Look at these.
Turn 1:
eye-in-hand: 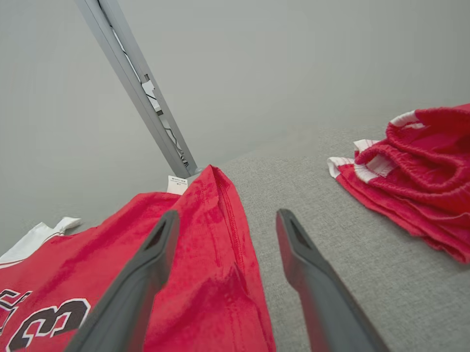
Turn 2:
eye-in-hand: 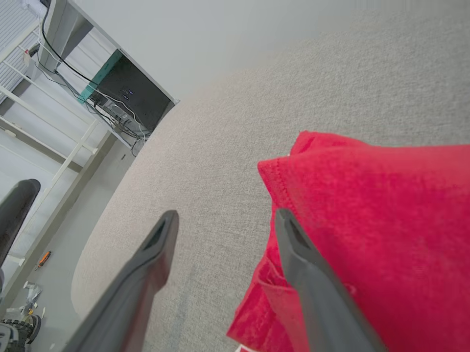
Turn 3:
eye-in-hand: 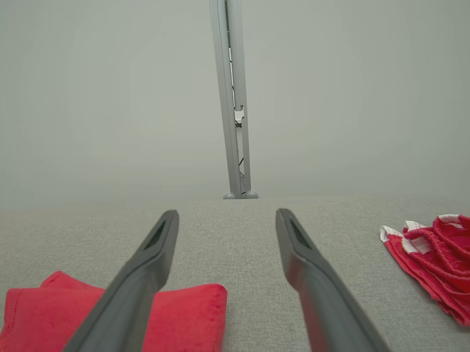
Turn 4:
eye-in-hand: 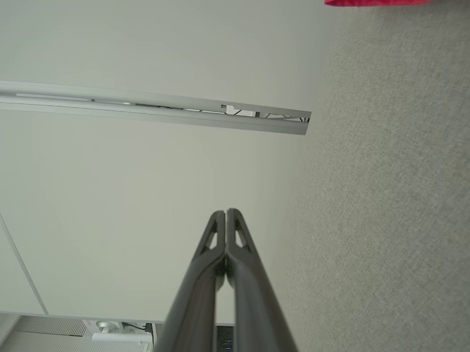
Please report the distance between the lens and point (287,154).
707 millimetres
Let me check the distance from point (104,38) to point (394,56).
604 millimetres
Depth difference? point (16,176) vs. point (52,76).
134 millimetres
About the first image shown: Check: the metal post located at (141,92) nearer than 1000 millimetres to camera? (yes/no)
Yes
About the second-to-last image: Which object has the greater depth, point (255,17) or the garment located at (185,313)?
Point (255,17)
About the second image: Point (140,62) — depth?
863 millimetres
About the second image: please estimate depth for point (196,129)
399 millimetres
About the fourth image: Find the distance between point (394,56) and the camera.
197 millimetres
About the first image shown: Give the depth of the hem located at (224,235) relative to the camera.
215 millimetres
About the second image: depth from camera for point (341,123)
198 millimetres
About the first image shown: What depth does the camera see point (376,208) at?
188 millimetres
